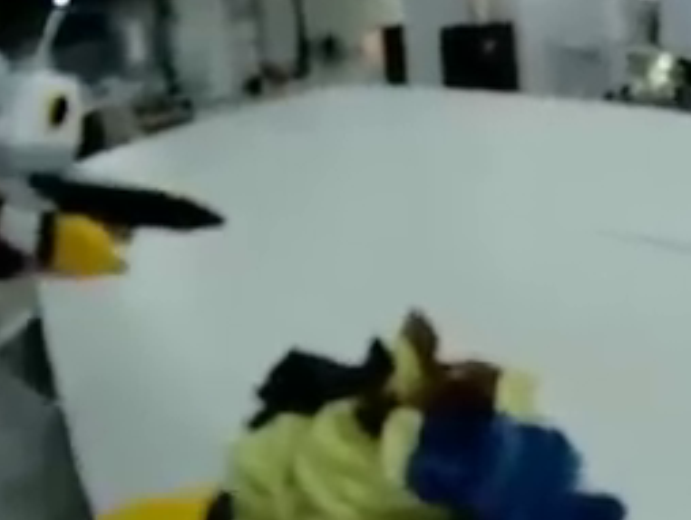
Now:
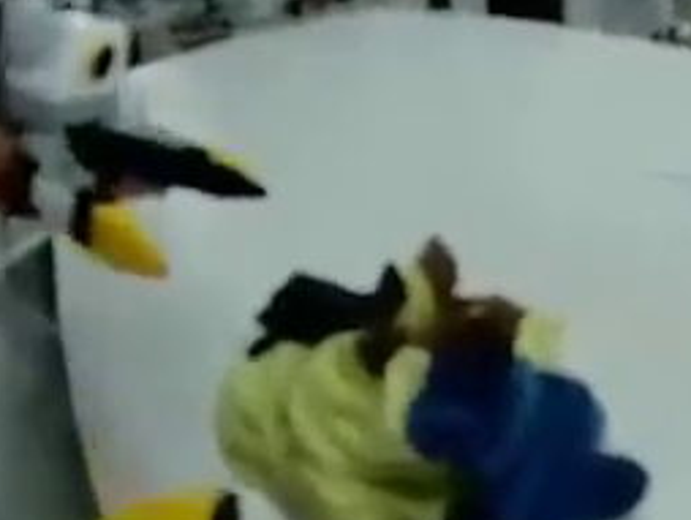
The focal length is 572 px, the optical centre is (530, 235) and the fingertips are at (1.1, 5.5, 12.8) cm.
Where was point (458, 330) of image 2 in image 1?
[443, 391]
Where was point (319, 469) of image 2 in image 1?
out of view
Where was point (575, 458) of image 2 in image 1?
[555, 499]
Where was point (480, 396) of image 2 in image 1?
[465, 449]
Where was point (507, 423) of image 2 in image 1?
[491, 472]
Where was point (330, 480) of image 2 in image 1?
out of view
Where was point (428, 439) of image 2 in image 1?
[426, 486]
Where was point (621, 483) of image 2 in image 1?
[600, 518]
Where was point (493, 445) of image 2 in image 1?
[481, 491]
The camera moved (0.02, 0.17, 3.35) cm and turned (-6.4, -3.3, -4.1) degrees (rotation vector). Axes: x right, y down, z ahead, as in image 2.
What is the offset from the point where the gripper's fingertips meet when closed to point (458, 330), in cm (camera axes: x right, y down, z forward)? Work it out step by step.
In image 1: (443, 391)
Lens distortion: too large to triangulate
Depth by eye ≈ 25.1 cm
Right of the camera = (x - centre x) × depth / focal length = (458 - 530) × 25.1 / 572 = -3.2 cm
Down from the camera = (y - centre y) × depth / focal length = (330 - 235) × 25.1 / 572 = 4.2 cm
Offset = (right, down, depth) - fingertips = (-3.2, 4.2, 25.1) - (1.1, 5.5, 12.8) = (-4.3, -1.3, 12.3) cm
Would the fingertips close on that exact spot? no
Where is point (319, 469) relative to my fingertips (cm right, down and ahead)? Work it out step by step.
In image 1: out of view, so can't triangulate
Depth by eye ≈ 22.0 cm
Right of the camera ≈ -9.1 cm
Down from the camera ≈ 10.1 cm
Offset = (right, down, depth) - fingertips = (-9.1, 10.1, 22.0) - (1.1, 5.5, 12.8) = (-10.2, 4.6, 9.2) cm
Would the fingertips close on that exact spot? no
